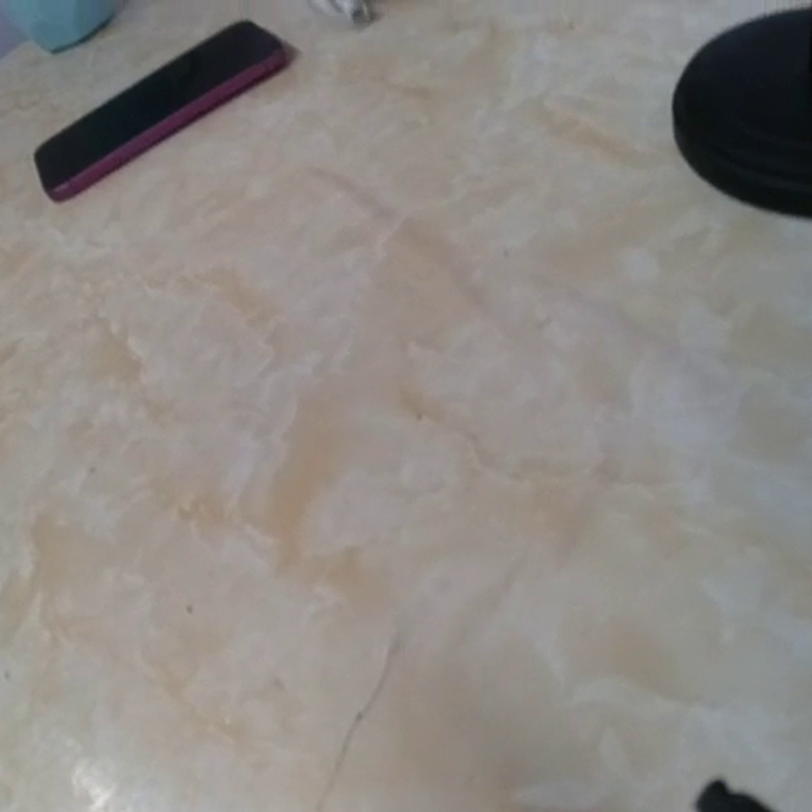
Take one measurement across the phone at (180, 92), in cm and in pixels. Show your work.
Real size ~ 14.6 cm
Opposite edges: (41, 178), (274, 36)
Size in the image = sqrt((274 - 41)**2 + (178 - 36)**2) = 273 px
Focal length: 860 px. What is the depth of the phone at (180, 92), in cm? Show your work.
Distance = focal length * real size / size in the image = 860 * 14.6 / 273 = 46.0 cm
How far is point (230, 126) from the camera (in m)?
0.42
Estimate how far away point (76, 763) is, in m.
0.23
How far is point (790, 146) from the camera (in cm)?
24.8
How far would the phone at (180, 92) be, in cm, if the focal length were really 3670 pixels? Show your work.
Distance = focal length * real size / size in the image = 3670 * 14.6 / 273 = 196.3 cm
